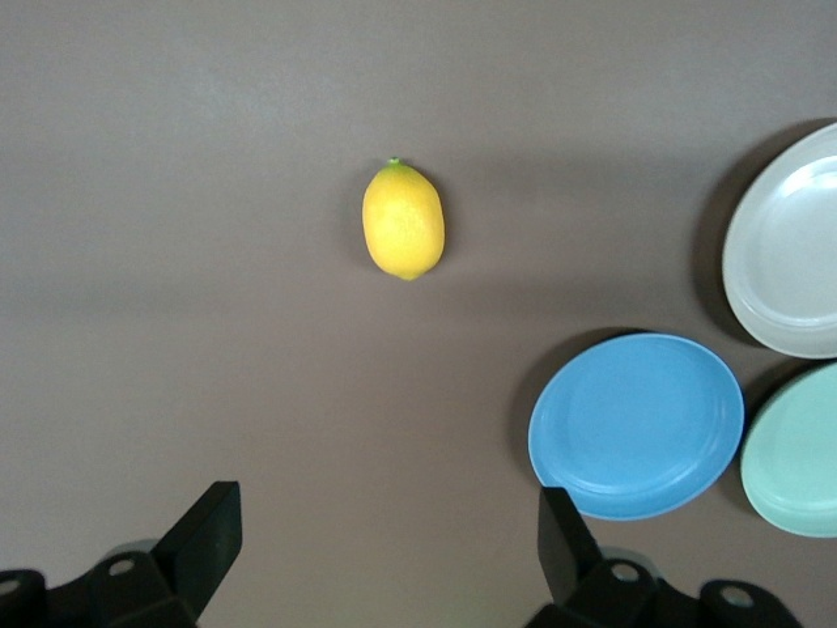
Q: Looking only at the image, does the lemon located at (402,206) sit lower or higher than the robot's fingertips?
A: The lemon located at (402,206) is higher in the image.
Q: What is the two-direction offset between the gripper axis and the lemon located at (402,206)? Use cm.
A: Move 0.5 centimetres to the left and 12.6 centimetres up.
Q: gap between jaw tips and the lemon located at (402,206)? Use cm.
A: I'd put it at 25.0 centimetres.
